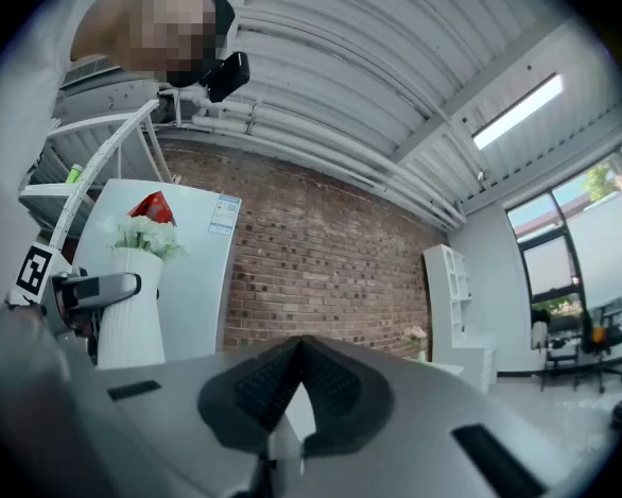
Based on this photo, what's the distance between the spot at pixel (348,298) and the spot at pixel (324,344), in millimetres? 1222 millimetres
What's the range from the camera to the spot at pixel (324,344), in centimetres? It's about 9 centimetres away.
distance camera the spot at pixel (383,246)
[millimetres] It's about 1607 millimetres away.
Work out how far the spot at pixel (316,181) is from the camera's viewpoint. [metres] Somewhere near 1.51 metres.
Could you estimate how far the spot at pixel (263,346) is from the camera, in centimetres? Roughly 9 centimetres from the viewpoint.
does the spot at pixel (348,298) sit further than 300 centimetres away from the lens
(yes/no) no
